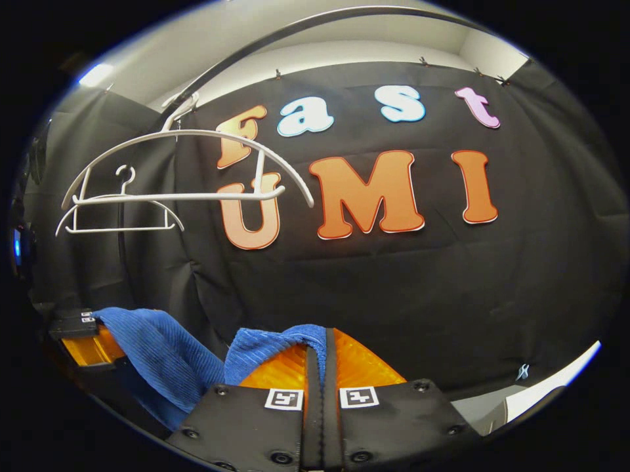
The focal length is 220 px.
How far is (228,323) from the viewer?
918mm

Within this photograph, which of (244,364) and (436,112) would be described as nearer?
(244,364)

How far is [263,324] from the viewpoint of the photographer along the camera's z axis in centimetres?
83.4

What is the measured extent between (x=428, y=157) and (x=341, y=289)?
24.66 inches

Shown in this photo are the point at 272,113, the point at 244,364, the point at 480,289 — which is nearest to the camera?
the point at 244,364

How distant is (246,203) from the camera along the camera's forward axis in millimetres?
810

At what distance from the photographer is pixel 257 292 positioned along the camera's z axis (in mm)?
826

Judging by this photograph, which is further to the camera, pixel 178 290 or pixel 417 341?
pixel 178 290

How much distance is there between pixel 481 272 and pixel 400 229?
1.240ft

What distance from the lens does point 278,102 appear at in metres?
0.792

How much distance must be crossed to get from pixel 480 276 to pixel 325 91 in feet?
3.551

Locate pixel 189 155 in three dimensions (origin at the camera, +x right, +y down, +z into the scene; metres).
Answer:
(-0.661, -0.487, 0.895)

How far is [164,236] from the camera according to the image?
875mm

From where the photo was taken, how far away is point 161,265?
845 millimetres

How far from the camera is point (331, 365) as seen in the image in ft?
0.279

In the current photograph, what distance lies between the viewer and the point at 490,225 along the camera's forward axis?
1.855 ft

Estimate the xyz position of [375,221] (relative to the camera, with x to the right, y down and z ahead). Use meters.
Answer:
(0.200, -0.054, 0.677)

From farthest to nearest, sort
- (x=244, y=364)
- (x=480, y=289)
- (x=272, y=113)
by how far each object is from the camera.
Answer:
1. (x=272, y=113)
2. (x=480, y=289)
3. (x=244, y=364)

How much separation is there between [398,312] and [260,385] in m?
0.735

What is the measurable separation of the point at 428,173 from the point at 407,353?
797 mm

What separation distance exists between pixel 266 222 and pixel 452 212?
68.0 cm

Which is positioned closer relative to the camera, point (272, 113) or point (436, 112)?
point (436, 112)

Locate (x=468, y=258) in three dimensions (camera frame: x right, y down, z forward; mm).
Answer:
(544, 87, 599)
